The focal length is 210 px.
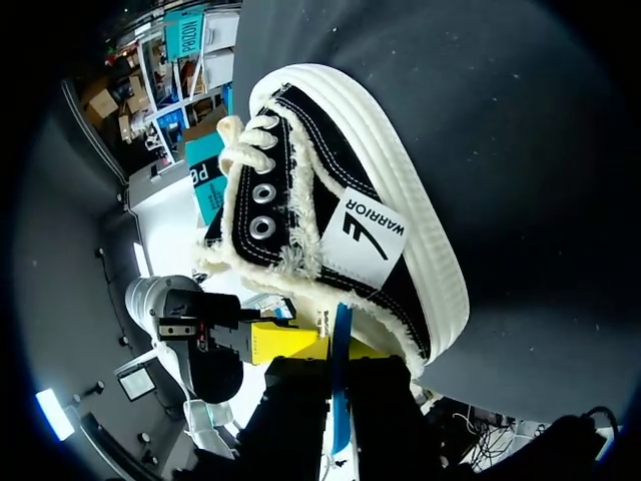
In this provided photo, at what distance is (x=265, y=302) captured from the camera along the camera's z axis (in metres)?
1.621

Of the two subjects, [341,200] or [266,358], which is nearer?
[341,200]

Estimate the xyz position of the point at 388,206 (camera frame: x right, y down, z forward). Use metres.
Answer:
(0.026, -0.023, 0.097)

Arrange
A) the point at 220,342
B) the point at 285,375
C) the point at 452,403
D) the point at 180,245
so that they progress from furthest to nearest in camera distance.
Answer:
the point at 180,245 > the point at 452,403 > the point at 220,342 > the point at 285,375

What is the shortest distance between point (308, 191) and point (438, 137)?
0.071 meters

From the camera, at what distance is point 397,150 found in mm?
103

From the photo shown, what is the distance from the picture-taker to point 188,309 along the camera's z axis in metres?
0.156

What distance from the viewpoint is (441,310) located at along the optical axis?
95 mm

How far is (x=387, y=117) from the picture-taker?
0.337ft

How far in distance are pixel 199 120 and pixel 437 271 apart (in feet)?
10.775

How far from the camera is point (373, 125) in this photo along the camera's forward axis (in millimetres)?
100

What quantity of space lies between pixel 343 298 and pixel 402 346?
0.133 feet

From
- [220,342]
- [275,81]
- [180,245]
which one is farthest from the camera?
[180,245]

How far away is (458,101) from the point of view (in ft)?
0.208

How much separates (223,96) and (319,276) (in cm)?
196.2

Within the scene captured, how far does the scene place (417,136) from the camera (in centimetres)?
9.4

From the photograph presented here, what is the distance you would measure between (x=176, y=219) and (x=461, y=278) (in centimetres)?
389.7

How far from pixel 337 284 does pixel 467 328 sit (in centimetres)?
9.9

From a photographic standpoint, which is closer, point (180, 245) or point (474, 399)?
point (474, 399)

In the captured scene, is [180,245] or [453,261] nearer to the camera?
[453,261]

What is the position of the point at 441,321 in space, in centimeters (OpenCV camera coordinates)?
(5.5, 3.4, 9.5)

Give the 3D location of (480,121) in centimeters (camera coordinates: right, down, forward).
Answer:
(6.3, -5.7, 6.0)

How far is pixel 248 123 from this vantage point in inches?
4.36
